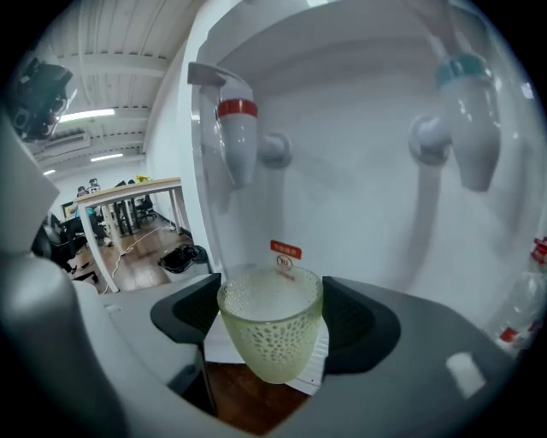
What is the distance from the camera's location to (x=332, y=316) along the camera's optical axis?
62 mm

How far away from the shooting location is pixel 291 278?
0.095m

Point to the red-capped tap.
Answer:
(238, 137)

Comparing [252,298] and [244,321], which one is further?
[252,298]

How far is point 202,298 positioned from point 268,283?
0.169 feet

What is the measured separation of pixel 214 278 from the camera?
0.076 m

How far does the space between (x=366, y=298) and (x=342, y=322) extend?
0.022 metres

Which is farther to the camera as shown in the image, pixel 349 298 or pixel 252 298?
pixel 252 298

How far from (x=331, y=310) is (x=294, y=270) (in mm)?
39

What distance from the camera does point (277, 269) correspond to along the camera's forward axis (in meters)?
0.099

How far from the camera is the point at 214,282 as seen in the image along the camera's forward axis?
2.90 inches

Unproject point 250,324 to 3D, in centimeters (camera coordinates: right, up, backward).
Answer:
(-1.1, -5.3, -5.1)

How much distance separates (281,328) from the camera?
52mm

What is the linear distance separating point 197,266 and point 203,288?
0.670 meters

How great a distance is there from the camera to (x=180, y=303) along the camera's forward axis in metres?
0.046

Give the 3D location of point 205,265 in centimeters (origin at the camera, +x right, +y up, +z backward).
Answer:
(-36.6, -27.3, -62.6)

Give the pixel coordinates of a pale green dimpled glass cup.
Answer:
[273,329]

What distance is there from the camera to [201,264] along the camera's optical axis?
1.985 feet

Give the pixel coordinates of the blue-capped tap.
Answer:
(466, 121)
